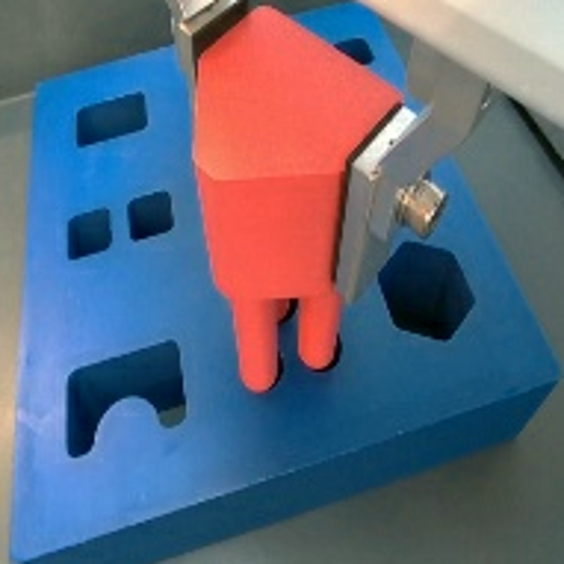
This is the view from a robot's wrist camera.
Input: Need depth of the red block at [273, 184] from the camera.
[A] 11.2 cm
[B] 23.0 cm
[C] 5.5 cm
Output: [A]
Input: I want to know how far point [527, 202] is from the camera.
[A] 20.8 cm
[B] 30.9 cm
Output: [B]
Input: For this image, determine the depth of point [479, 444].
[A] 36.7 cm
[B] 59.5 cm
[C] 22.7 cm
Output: [C]
